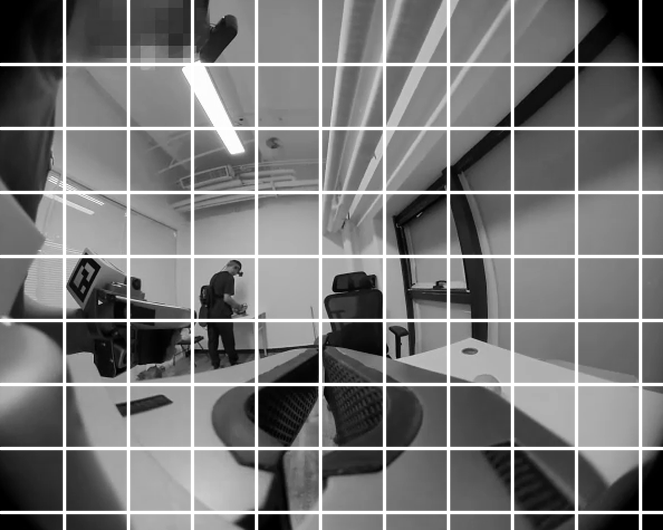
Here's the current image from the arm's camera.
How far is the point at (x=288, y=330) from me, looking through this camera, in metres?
Roughly 2.75 m
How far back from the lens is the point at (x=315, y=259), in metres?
Roughly 2.96 m
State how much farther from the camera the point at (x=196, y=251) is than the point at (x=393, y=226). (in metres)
Roughly 0.71 m
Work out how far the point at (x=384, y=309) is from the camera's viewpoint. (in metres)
Roughly 1.83 m
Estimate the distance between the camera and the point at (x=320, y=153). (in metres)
Roughly 2.64 m
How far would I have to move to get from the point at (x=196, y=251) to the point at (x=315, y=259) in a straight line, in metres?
Roughly 2.28 m
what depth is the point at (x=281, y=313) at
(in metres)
Roughly 2.77 m
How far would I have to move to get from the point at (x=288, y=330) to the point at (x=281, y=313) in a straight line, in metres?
Roughly 0.34 m
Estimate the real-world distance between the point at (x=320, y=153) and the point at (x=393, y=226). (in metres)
Roughly 1.89 m
